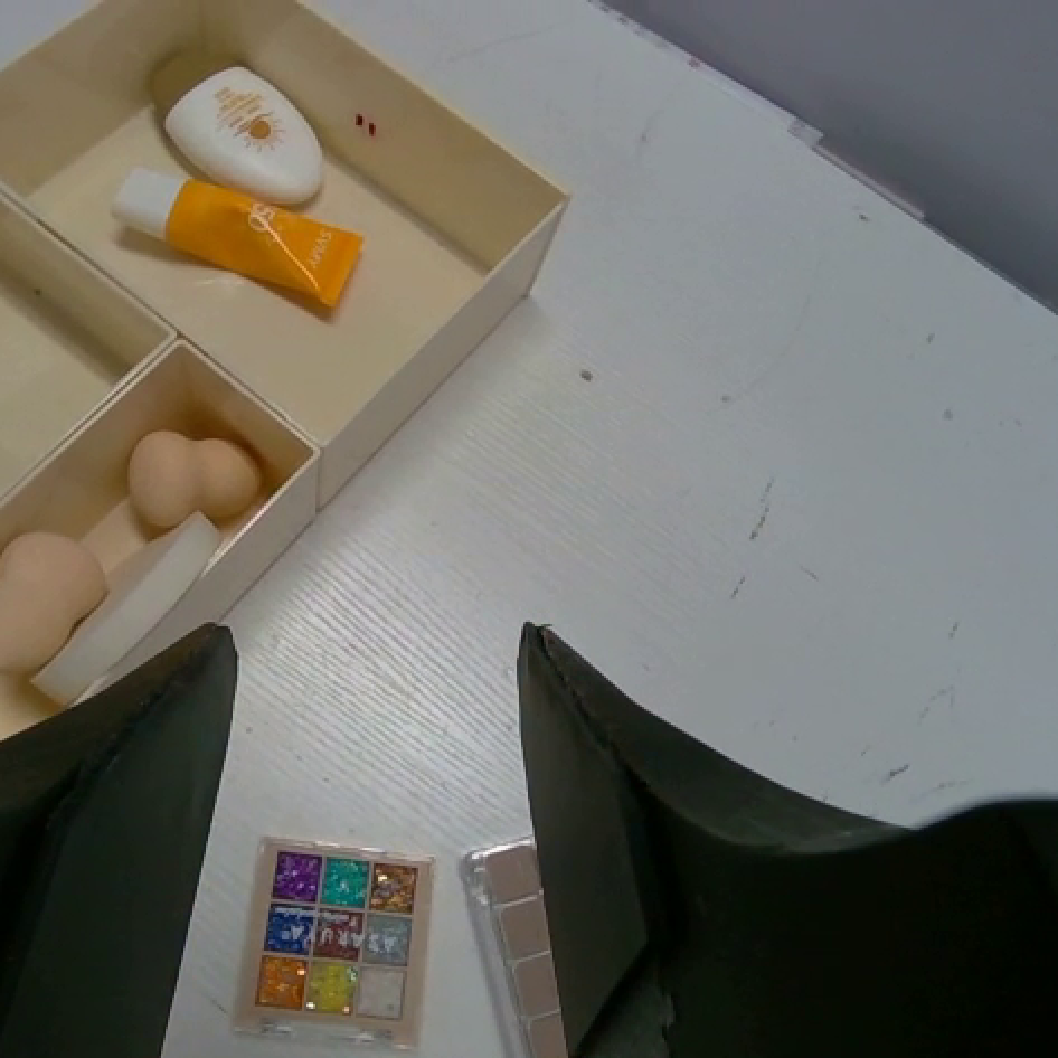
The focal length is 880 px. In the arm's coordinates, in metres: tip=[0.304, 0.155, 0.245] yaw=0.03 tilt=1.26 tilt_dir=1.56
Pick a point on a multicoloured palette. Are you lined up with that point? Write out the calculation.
Multicoloured palette: at (338, 911)
Spot straight below the gripper: (334, 791)
Gap right in the picture ≈ 0.004 m
Gap up in the picture ≈ -0.046 m
Picture right, in the arm's axes = (cos(yaw), sin(yaw)) = (cos(0.03), sin(0.03)) = (1.000, 0.030)
Picture up, in the arm's axes = (-sin(yaw), cos(yaw)) = (-0.030, 1.000)
Move = gap right × picture right + gap up × picture up = 0.004 × (1.000, 0.030) + (-0.046) × (-0.030, 1.000) = (0.005, -0.046) m
Target = tip + move = (0.304, 0.155) + (0.005, -0.046) = (0.309, 0.109) m
Length of the move = √(0.005² + (-0.046)²) = 0.046 m
Lined up (within 0.02 m)? 0.046 ≥ 0.02, so no
